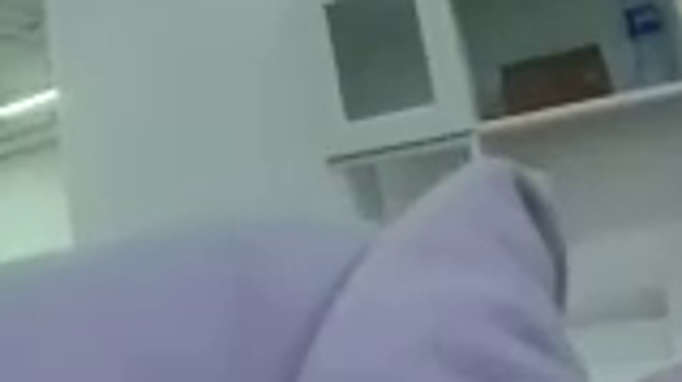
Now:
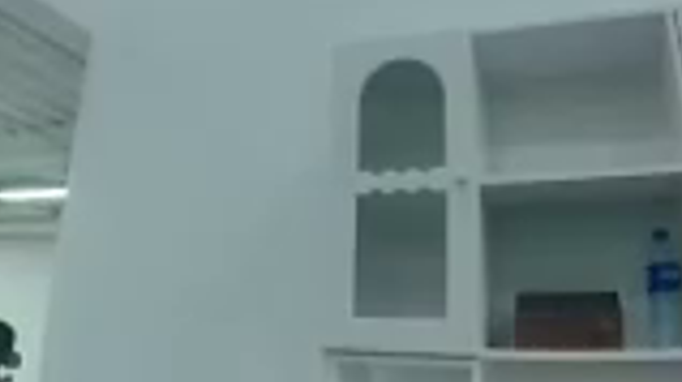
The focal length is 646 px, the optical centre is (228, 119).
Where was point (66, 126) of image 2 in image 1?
[39, 26]
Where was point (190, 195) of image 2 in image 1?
[171, 52]
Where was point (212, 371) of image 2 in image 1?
[229, 203]
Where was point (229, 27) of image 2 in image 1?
out of view
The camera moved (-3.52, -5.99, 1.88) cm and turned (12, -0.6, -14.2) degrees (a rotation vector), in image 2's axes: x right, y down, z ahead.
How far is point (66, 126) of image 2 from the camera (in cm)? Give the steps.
In image 1: (39, 26)
Lens distortion: small
Without the rotation = (39, 26) rotated by (-12, 0.6, 14.2) degrees = (61, 119)
Shift in y = 119 − 126 = -7 px, too small to triangulate
Depth by eye ≈ 447.5 cm
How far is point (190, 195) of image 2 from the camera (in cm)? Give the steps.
In image 1: (171, 52)
Lens distortion: small
Without the rotation = (171, 52) rotated by (-12, 0.6, 14.2) degrees = (179, 175)
Shift in y = 175 − 195 = -20 px
Pixels from centre = 175 − 119 = 56 px
Depth = (focal length × move down − pixels from centre × move ahead) / shift = (646 × (-5.99) − 56 × 1.88) / (-20) = (-3869.54 − 105.28) / (-20) = -3974.82 / (-20) = 198.7 cm
